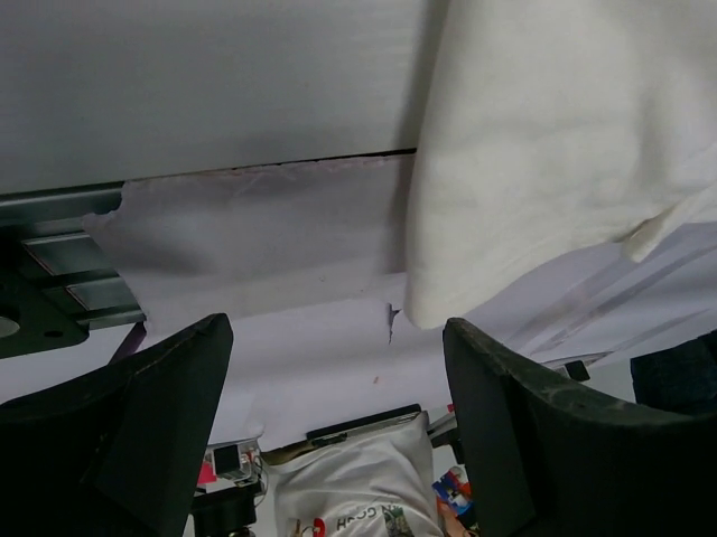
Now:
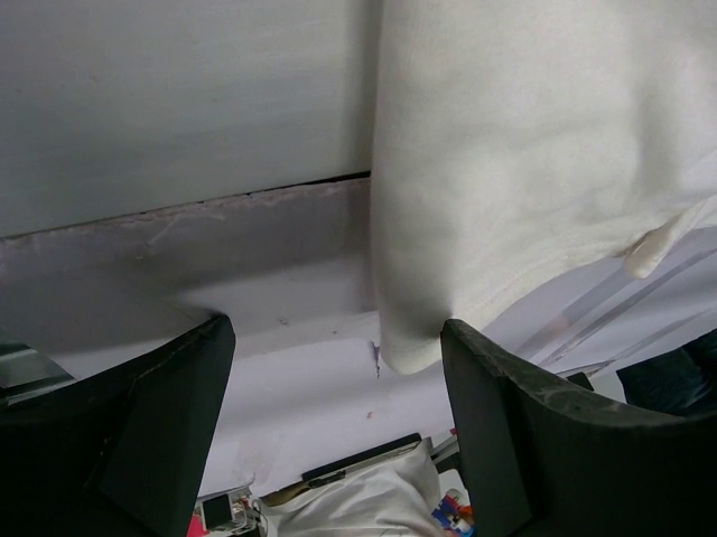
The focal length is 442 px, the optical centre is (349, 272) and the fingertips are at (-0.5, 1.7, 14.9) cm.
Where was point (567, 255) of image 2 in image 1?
[571, 236]
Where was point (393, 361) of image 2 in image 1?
[414, 316]
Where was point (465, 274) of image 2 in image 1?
[483, 244]
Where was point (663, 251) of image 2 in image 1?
[656, 238]
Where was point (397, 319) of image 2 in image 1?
[419, 286]
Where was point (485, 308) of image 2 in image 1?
[498, 277]
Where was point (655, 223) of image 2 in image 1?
[652, 212]
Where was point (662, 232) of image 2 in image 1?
[657, 221]
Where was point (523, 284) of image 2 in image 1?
[531, 259]
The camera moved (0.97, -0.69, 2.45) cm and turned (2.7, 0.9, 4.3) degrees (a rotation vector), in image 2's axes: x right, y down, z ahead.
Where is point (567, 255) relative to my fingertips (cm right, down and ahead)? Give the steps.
Match in image 1: (571, 236)
Lens distortion: small
Corrected for the turn = (571, 236) rotated by (-2.7, -0.9, -4.3) degrees = (559, 241)
Disparity in y = 241 − 255 = -14 px
Pixels from centre = 241 − 272 = -31 px
Depth = (focal length × move down − pixels from centre × move ahead) / disparity = (442 × (-0.69) − (-31) × 2.45) / (-14) = (-304.98 − (-75.95)) / (-14) = -229.03 / (-14) = 16.4 cm
Right of the camera = (x − centre x) × depth / focal length = (567 − 349) × 16.4 / 442 = 8.1 cm
Down from the camera = (y − centre y) × depth / focal length = (255 − 272) × 16.4 / 442 = -0.6 cm
Offset = (right, down, depth) − fingertips = (8.1, -0.6, 16.4) − (-0.5, 1.7, 14.9) = (8.6, -2.3, 1.5) cm
Between the fingers? no
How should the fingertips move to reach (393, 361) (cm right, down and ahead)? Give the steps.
Match in image 1: (414, 316)
Lens distortion: small
Corrected for the turn = (414, 316) rotated by (-2.7, -0.9, -4.3) degrees = (411, 332)
Disparity in y = 332 − 361 = -29 px
Pixels from centre = 332 − 272 = 60 px
Depth = (focal length × move down − pixels from centre × move ahead) / disparity = (442 × (-0.69) − 60 × 2.45) / (-29) = (-304.98 − 147) / (-29) = -451.98 / (-29) = 15.6 cm
Right of the camera = (x − centre x) × depth / focal length = (393 − 349) × 15.6 / 442 = 1.6 cm
Down from the camera = (y − centre y) × depth / focal length = (361 − 272) × 15.6 / 442 = 3.1 cm
Offset = (right, down, depth) − fingertips = (1.6, 3.1, 15.6) − (-0.5, 1.7, 14.9) = (2.1, 1.4, 0.7) cm
Between the fingers? maybe
